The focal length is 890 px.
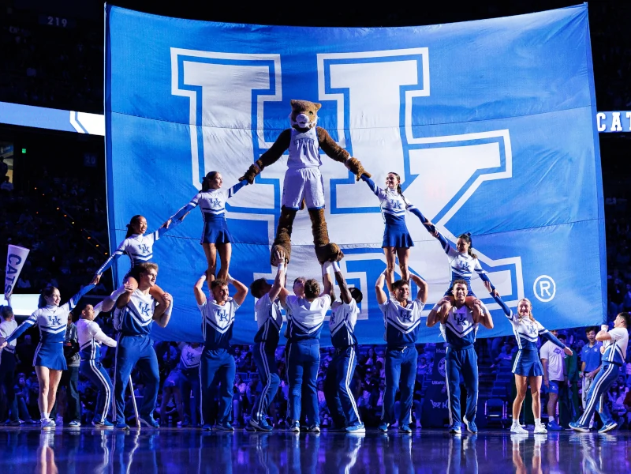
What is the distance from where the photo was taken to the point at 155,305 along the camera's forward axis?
10348 millimetres

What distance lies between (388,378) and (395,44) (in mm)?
6473

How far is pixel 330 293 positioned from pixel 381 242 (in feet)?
11.7

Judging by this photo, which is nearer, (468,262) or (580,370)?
(468,262)

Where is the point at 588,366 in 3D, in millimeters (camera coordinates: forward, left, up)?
(13702, -4183, -1986)

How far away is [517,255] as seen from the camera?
532 inches

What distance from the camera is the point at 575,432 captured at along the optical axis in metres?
12.1

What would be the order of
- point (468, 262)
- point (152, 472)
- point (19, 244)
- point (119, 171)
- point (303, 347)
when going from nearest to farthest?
point (152, 472)
point (303, 347)
point (468, 262)
point (119, 171)
point (19, 244)

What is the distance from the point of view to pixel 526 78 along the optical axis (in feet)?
46.1

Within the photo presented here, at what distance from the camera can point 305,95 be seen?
1447 centimetres

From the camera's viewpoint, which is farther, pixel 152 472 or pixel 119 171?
pixel 119 171

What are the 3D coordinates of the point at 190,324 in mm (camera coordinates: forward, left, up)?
(13224, 1864, -1299)

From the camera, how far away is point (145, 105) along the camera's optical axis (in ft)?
45.2

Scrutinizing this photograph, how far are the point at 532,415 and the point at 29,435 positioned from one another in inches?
337

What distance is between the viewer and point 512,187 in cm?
1379

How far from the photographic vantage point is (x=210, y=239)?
455 inches

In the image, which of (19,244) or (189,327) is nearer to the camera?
(189,327)

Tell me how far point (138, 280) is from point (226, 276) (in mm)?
1813

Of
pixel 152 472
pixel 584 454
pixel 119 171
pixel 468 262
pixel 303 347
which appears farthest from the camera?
pixel 119 171

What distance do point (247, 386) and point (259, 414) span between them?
5.92 metres

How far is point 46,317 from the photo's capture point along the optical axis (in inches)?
406

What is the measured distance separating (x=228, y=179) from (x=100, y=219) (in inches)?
588

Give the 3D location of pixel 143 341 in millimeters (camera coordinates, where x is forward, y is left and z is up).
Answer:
(9809, 1899, -1157)
